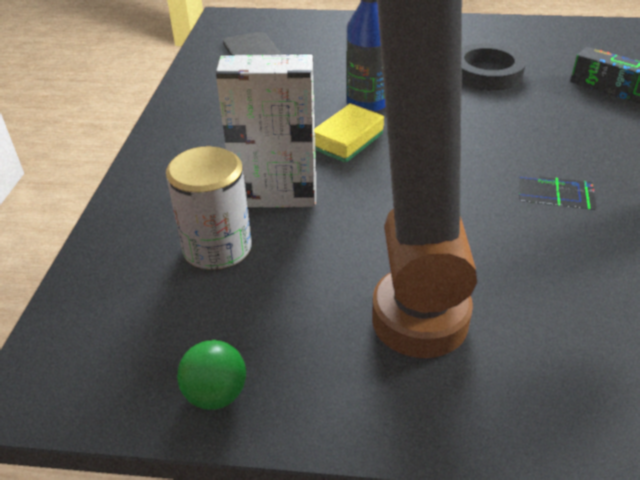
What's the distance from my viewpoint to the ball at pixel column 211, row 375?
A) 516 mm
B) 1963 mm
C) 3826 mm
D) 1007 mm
A) 516 mm
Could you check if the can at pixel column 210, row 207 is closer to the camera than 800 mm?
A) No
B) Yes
B) Yes
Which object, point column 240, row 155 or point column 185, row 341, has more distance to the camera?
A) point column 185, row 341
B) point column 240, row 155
B) point column 240, row 155
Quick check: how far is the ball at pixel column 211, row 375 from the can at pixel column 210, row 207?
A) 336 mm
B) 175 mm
B) 175 mm
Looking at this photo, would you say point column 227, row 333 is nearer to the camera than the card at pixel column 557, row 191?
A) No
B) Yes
B) Yes
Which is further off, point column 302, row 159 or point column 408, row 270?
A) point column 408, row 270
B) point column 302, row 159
B) point column 302, row 159
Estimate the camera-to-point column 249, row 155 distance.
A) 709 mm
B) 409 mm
A) 709 mm
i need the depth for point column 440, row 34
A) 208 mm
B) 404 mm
B) 404 mm
